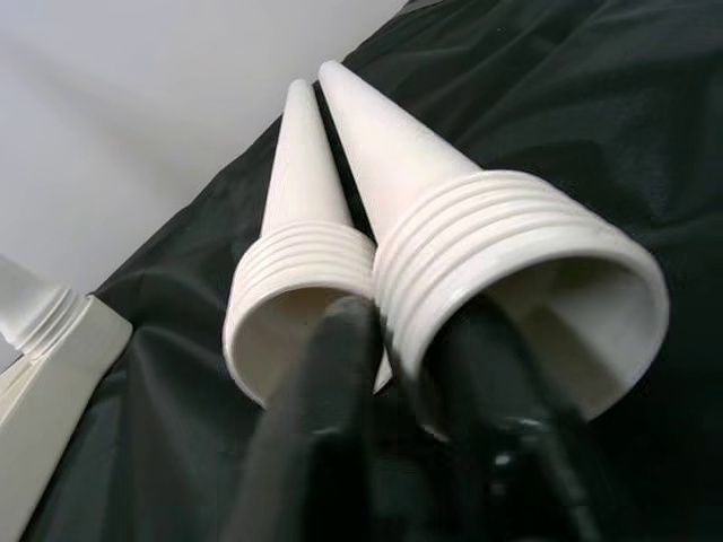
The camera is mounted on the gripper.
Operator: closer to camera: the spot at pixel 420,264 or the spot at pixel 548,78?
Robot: the spot at pixel 420,264
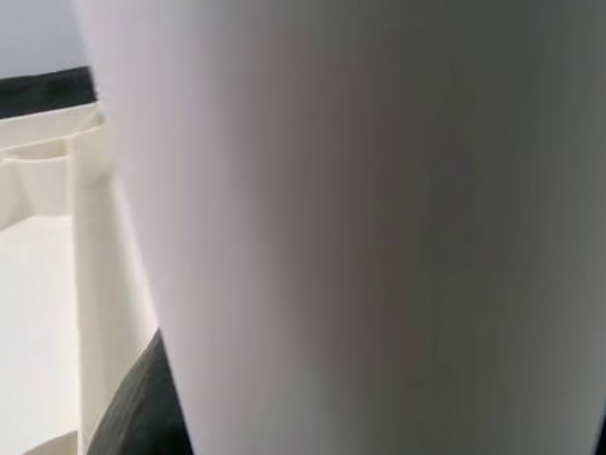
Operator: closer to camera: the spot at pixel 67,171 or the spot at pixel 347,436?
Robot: the spot at pixel 347,436
